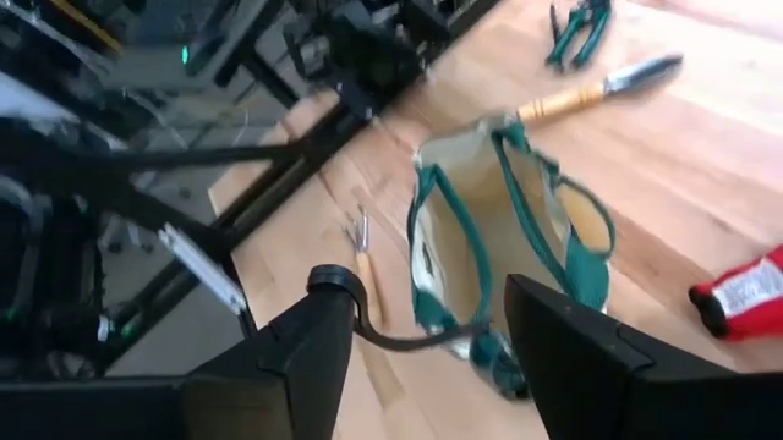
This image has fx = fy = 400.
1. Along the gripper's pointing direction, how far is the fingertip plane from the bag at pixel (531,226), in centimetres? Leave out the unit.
15.1
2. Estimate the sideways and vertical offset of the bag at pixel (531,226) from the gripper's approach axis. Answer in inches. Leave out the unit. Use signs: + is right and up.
(+3.0, -1.6)
